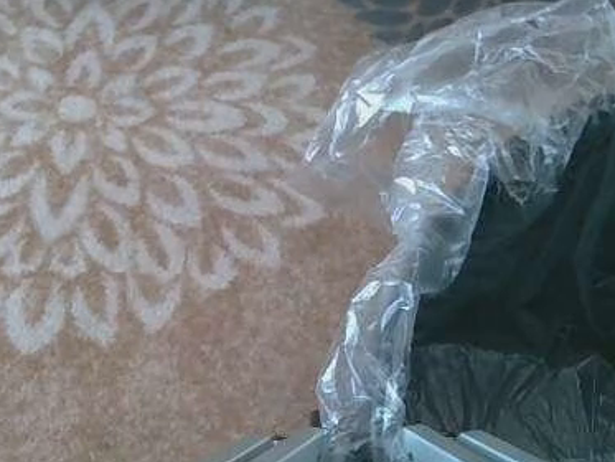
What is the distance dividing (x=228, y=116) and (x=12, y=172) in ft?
0.60

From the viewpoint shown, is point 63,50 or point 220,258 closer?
point 220,258

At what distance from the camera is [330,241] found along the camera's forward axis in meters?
0.52

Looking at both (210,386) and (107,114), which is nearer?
(210,386)

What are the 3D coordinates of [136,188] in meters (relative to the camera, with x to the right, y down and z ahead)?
(-0.136, -0.033, 0.523)

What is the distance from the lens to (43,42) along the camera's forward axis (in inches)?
23.40

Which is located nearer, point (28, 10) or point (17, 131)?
point (17, 131)

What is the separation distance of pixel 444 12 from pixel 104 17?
34.5cm

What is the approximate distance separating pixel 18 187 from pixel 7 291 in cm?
9.1

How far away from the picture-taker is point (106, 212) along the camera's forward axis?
0.51m

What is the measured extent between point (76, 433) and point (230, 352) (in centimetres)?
11.4

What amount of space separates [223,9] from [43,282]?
0.33m

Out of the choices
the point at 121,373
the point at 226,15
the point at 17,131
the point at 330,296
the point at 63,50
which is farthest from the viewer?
the point at 226,15

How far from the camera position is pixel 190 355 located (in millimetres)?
454

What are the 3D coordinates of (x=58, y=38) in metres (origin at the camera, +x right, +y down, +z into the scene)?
(-0.224, -0.173, 0.598)

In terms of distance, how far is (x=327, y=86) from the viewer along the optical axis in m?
0.61

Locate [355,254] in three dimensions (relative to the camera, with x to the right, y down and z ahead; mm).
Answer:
(38, 19, 518)

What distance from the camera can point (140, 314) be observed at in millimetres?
466

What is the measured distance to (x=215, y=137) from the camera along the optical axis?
1.845 ft

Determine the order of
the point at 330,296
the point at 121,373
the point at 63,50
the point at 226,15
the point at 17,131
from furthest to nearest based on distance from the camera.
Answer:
the point at 226,15
the point at 63,50
the point at 17,131
the point at 330,296
the point at 121,373

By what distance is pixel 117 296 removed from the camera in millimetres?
471

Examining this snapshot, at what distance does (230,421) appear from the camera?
0.43 metres

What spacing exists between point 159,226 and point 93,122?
0.12 metres
